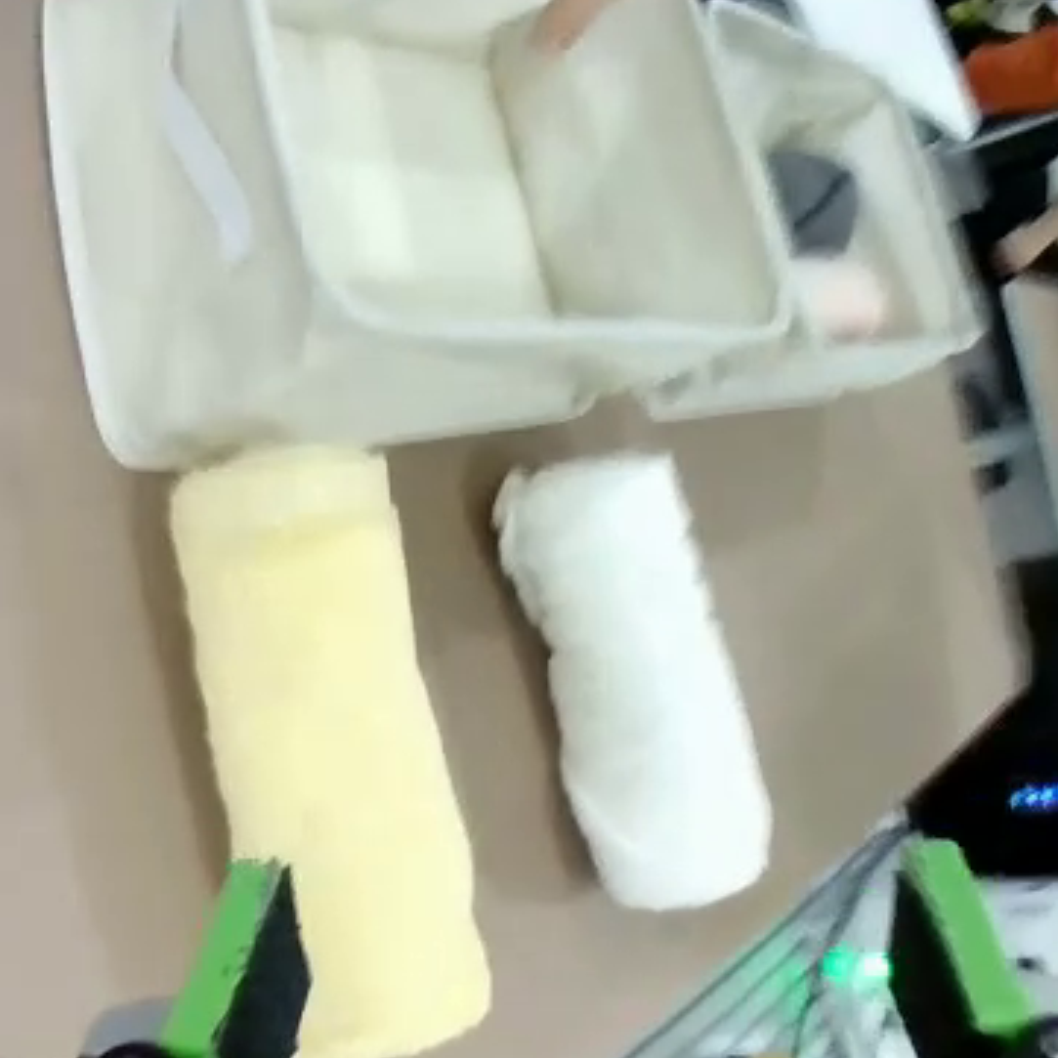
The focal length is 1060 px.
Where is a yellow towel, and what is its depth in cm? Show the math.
Location: (326, 745)
Opposite edges: (218, 783), (438, 734)
Size in pixels = sqrt((438 - 218)**2 + (783 - 734)**2) = 225 px
Physical size ~ 7.7 cm
Depth = focal length * physical size / size in pixels = 1060 * 7.7 / 225 = 36.3 cm
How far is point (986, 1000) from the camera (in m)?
0.104
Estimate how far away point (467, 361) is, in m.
0.348
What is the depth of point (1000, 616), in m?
1.023
